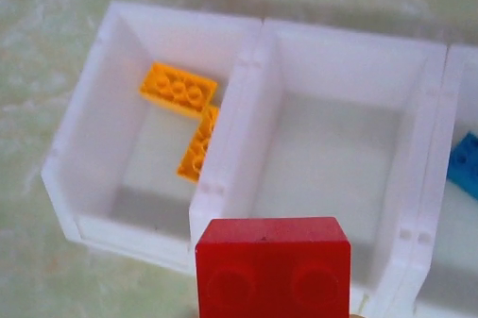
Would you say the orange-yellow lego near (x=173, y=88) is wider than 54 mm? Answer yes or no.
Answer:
no
